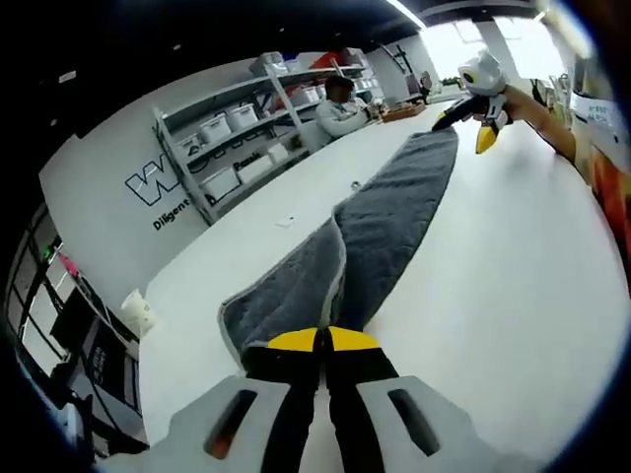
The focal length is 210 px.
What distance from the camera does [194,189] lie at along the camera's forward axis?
169.9 cm

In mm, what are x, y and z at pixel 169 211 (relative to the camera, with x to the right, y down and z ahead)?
(-1785, -292, 2003)

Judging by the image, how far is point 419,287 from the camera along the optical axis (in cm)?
17.4

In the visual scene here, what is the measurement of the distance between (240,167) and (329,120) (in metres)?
1.668

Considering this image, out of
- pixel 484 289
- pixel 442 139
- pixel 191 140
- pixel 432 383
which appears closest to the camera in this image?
pixel 432 383

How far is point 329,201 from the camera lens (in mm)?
444

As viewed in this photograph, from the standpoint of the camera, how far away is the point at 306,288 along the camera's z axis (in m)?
0.239

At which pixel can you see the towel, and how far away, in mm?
(394, 212), 287 mm

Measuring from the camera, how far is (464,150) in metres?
0.361

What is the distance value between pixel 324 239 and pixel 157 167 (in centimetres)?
261.0

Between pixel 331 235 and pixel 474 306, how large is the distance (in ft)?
0.718

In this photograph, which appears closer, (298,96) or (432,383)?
(432,383)

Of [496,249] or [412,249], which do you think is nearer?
[496,249]

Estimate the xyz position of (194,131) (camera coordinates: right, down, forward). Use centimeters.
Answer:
(-157.9, -132.1, 205.9)

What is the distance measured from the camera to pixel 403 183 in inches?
13.67

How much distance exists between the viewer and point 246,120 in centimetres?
199.2

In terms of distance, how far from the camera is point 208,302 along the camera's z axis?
0.323 metres

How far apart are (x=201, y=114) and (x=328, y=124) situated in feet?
6.042
